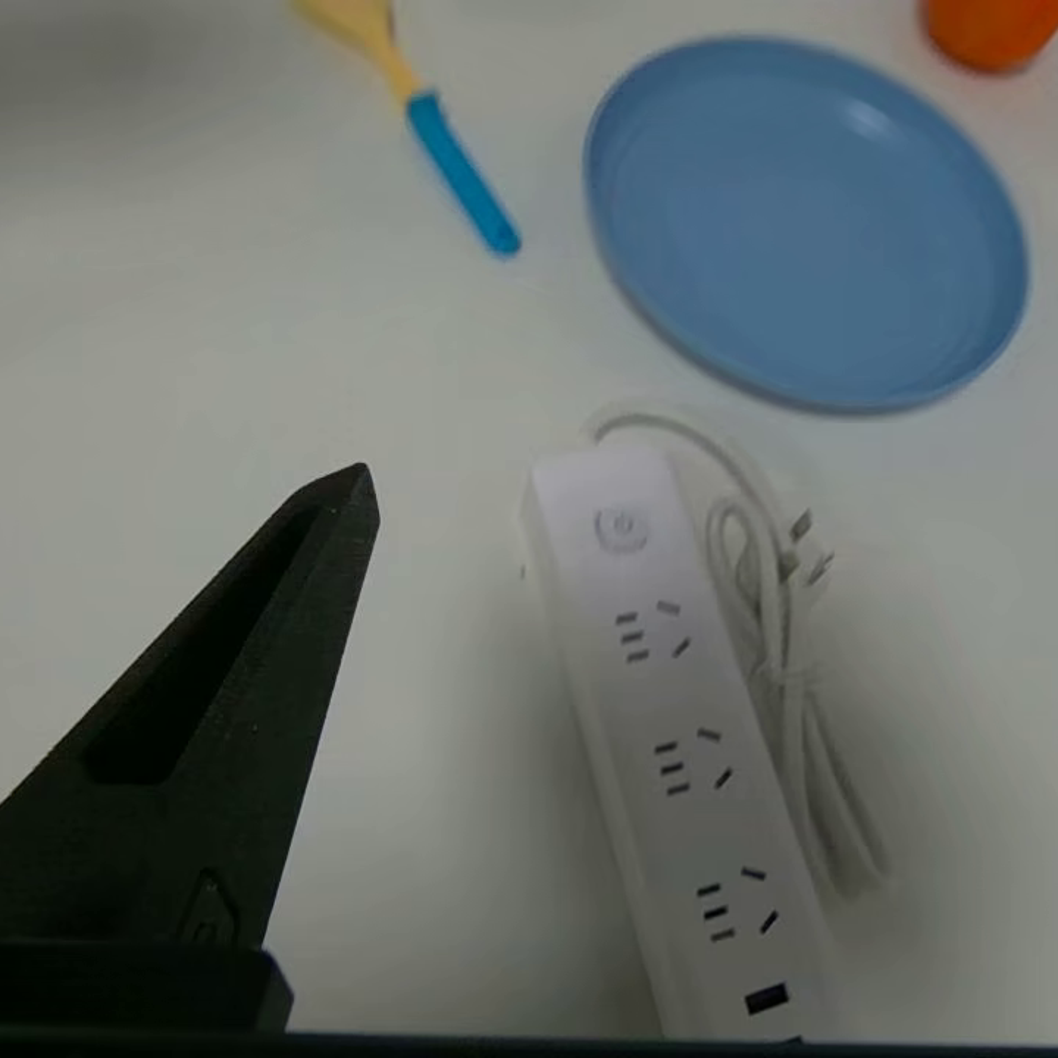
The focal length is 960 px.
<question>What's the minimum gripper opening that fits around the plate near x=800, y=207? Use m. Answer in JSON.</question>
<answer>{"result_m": 0.201}</answer>
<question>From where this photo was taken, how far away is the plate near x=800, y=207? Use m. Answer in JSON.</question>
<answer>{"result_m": 0.439}</answer>
